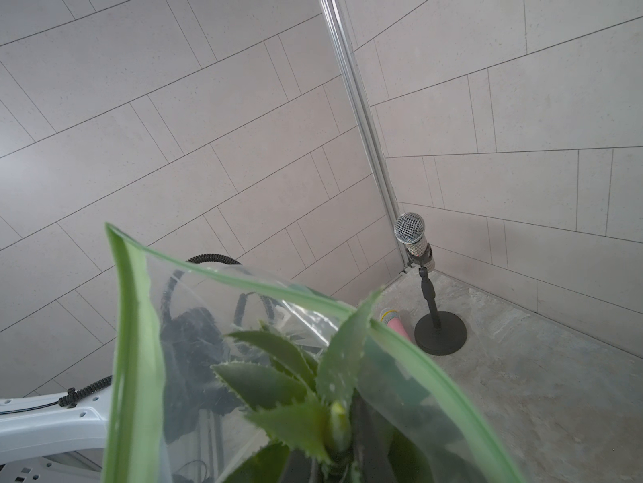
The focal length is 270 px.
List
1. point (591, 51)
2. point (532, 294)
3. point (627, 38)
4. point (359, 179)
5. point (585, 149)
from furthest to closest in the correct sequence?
1. point (359, 179)
2. point (532, 294)
3. point (585, 149)
4. point (591, 51)
5. point (627, 38)

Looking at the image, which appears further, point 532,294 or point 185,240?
point 185,240

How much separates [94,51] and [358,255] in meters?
0.730

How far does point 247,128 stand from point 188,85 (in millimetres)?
135

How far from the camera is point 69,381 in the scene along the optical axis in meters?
0.627

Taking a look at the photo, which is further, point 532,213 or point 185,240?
point 185,240

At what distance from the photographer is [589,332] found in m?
0.481

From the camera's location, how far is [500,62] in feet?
1.324

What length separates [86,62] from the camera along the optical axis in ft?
1.749

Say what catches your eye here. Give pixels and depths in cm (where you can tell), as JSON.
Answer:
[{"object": "stand", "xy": [441, 333], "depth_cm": 60.5}, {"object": "crown leaves", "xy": [285, 376]}]

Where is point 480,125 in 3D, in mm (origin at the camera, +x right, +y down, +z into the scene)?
(286, -192, 481)

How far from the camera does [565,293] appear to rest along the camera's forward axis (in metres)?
0.491

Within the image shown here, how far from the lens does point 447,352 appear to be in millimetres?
568

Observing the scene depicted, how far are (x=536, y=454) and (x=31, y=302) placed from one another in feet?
3.131

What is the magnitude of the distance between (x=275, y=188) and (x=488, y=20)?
512 mm

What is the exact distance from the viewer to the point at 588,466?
342 millimetres

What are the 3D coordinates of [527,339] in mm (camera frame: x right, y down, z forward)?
(420, 185, 520)

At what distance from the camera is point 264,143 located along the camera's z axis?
2.234 feet
